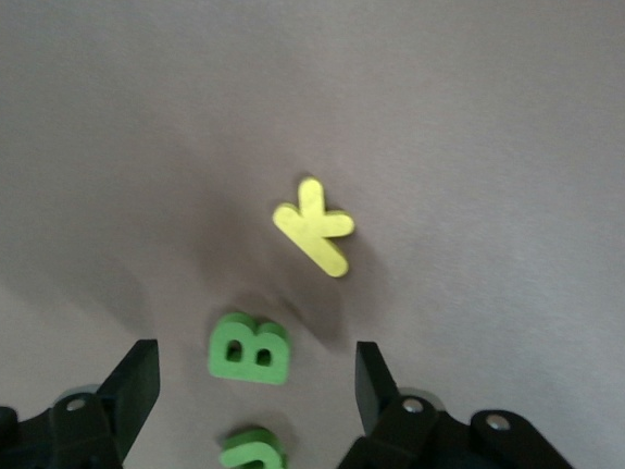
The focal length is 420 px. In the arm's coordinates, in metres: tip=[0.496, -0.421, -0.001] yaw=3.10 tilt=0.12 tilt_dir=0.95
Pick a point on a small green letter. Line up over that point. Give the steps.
Small green letter: at (249, 352)
Going straight down, the gripper lands at: (256, 371)
Error right in the image ≈ -0.003 m
Error up in the image ≈ 0.009 m
Image right, in the arm's axes = (cos(yaw), sin(yaw)) = (cos(3.10), sin(3.10)) = (-0.999, 0.042)
Image up, in the arm's axes = (-sin(yaw), cos(yaw)) = (-0.042, -0.999)
Move = error right × image right + error up × image up = -0.003 × (-0.999, 0.042) + 0.009 × (-0.042, -0.999) = (0.003, -0.009) m
Goal = tip + move = (0.496, -0.421) + (0.003, -0.009) = (0.499, -0.430) m
Distance to move = √(0.003² + (-0.009)²) = 0.009 m
Lined up already (within 0.02 m)? 0.009 < 0.02, so yes
